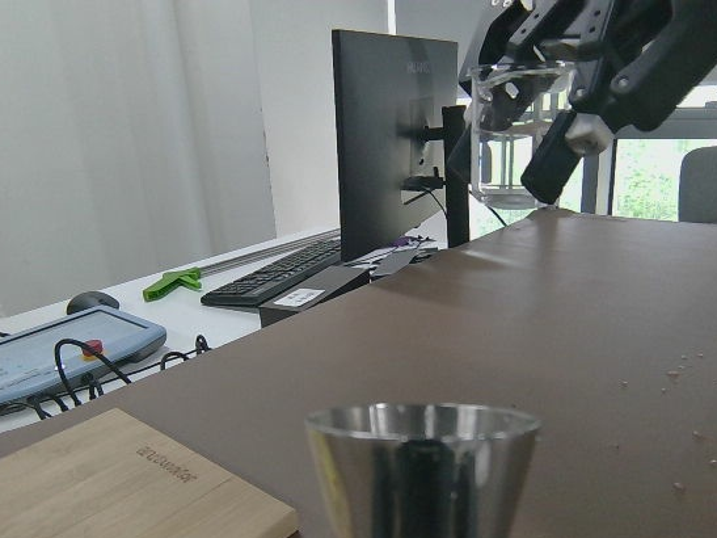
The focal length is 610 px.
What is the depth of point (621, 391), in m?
0.557
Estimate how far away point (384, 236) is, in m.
0.988
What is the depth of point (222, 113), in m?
2.309
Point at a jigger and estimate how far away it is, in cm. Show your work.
Position in the image: (424, 479)
Edges: (329, 516), (513, 516)
Apparent span = 513 − 329 = 184 px
True span ≈ 3.4 cm
Depth = focal length × true span / apparent span = 610 × 3.4 / 184 = 11.3 cm
